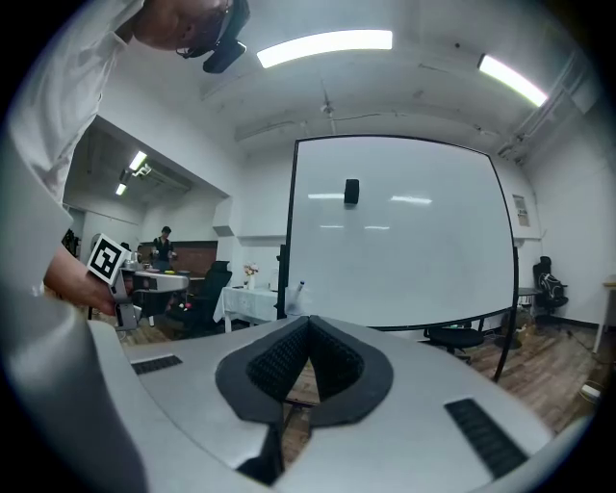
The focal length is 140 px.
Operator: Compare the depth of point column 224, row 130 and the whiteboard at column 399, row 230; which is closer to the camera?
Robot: The whiteboard at column 399, row 230
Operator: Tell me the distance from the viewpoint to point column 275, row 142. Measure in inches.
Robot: 89.2 in
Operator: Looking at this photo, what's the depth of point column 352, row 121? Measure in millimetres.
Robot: 1772 mm
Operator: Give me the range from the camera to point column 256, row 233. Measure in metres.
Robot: 2.228 m
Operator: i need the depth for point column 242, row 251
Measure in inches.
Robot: 93.9 in
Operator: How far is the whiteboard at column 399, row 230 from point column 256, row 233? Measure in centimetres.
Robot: 207.6 cm
